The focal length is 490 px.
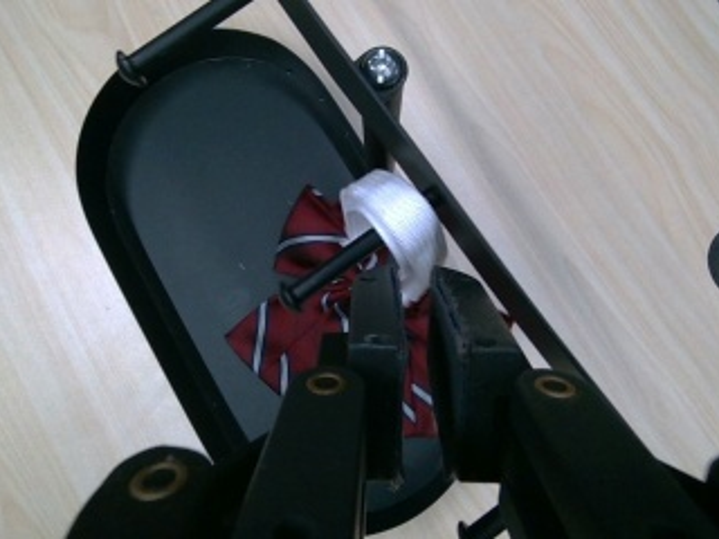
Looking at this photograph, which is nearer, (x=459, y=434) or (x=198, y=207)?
(x=459, y=434)

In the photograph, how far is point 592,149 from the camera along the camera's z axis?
300 mm

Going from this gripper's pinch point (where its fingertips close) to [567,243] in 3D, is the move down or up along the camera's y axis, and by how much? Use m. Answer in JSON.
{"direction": "up", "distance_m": 0.024}

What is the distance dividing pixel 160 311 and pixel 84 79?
6.26 inches

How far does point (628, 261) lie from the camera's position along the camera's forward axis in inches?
11.47

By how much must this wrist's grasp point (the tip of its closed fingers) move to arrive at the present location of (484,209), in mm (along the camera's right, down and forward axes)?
(66, -45, 184)

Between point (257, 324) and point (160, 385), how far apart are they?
0.068 meters

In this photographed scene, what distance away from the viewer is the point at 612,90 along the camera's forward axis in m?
0.304

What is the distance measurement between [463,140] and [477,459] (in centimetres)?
25.6

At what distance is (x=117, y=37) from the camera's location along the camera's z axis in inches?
12.37

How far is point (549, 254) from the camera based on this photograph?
29.3cm

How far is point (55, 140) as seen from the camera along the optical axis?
30.7 cm

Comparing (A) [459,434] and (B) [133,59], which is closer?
(A) [459,434]

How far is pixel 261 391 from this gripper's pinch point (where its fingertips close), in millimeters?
194

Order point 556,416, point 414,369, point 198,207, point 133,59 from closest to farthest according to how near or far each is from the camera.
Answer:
point 556,416, point 133,59, point 414,369, point 198,207

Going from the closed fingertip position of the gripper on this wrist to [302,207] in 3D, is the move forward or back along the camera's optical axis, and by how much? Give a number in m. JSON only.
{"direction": "forward", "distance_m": 0.147}

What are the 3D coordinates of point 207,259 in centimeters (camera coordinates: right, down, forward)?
(-9.1, -0.6, 29.3)

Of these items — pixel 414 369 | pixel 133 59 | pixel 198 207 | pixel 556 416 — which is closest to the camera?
pixel 556 416

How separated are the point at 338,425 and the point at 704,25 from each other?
37.7 cm

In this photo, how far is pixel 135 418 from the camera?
0.285 metres

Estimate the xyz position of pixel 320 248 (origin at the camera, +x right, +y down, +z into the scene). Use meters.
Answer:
(-0.021, -0.011, 0.257)

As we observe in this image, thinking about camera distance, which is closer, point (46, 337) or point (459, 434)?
point (459, 434)

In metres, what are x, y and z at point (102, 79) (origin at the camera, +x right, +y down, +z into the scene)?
(-0.165, -0.122, 0.311)

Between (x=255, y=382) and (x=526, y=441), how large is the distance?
240 mm

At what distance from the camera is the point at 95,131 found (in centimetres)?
29.4

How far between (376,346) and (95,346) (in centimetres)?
27.0

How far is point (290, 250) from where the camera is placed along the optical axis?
0.867ft
